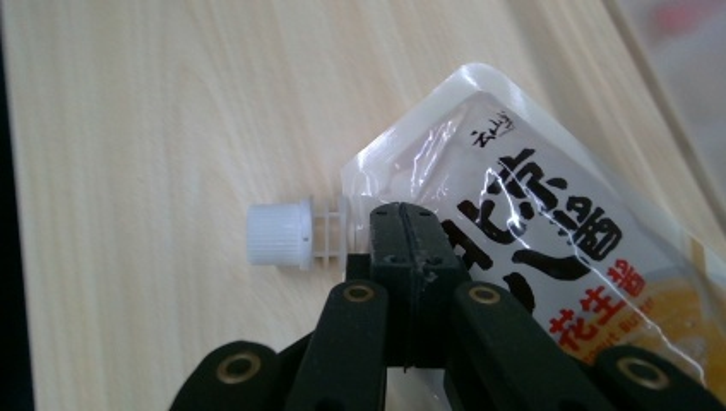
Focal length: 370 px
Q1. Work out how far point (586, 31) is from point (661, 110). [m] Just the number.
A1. 0.042

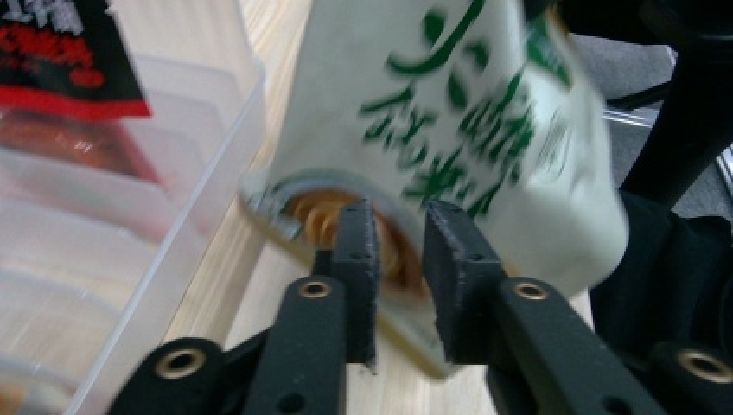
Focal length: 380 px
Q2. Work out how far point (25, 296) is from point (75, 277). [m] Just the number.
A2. 0.022

